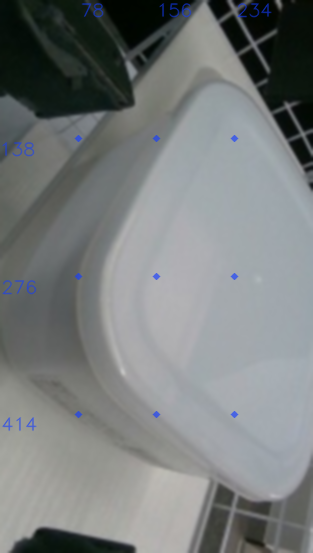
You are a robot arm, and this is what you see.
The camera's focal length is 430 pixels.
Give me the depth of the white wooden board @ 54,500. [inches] 5.9 inches
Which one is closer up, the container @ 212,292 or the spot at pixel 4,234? the container @ 212,292
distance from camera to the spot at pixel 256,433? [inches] 5.3 inches
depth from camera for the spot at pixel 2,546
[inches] 5.3 inches
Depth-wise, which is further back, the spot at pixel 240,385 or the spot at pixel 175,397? the spot at pixel 240,385
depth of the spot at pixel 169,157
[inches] 4.9 inches
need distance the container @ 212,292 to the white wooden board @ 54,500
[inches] 3.7 inches
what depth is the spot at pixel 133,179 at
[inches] 4.7 inches
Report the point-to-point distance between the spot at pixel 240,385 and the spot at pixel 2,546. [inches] 3.6 inches
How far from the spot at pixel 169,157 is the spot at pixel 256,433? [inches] 3.5 inches
